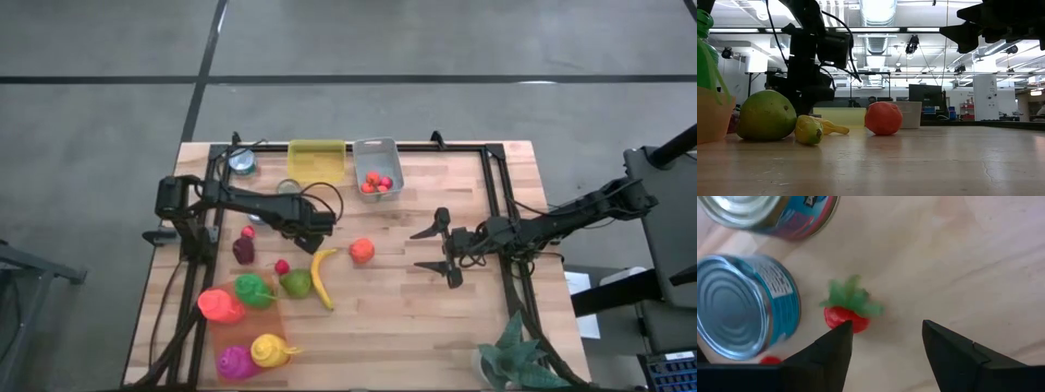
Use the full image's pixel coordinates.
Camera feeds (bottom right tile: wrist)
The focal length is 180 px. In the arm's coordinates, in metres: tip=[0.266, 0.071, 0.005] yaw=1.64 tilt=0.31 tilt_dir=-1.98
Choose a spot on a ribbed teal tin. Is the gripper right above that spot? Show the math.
Ribbed teal tin: at (743, 307)
Spot straight below the gripper: (894, 316)
Error right in the picture ≈ -0.106 m
Error up in the picture ≈ 0.007 m
Picture right, in the arm's axes = (cos(yaw), sin(yaw)) = (cos(1.64), sin(1.64)) = (-0.069, 0.998)
Picture up, in the arm's axes = (-sin(yaw), cos(yaw)) = (-0.998, -0.069)
Move = error right × picture right + error up × picture up = -0.106 × (-0.069, 0.998) + 0.007 × (-0.998, -0.069) = (0.000, -0.106) m
Target = tip + move = (0.266, 0.071) + (0.000, -0.106) = (0.266, -0.035) m
Length of the move = √(0.000² + (-0.106)²) = 0.106 m
Lined up (within 0.02 m)? 0.106 ≥ 0.02, so no
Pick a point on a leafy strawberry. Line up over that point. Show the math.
Leafy strawberry: at (846, 309)
Spot straight below the gripper: (894, 316)
Error right in the picture ≈ -0.035 m
Error up in the picture ≈ 0.004 m
Picture right, in the arm's axes = (cos(yaw), sin(yaw)) = (cos(1.64), sin(1.64)) = (-0.069, 0.998)
Picture up, in the arm's axes = (-sin(yaw), cos(yaw)) = (-0.998, -0.069)
Move = error right × picture right + error up × picture up = -0.035 × (-0.069, 0.998) + 0.004 × (-0.998, -0.069) = (-0.002, -0.035) m
Target = tip + move = (0.266, 0.071) + (-0.002, -0.035) = (0.264, 0.036) m
Length of the move = √((-0.002)² + (-0.035)²) = 0.035 m
Lined up to begin with (within 0.02 m)? 0.035 ≥ 0.02, so no
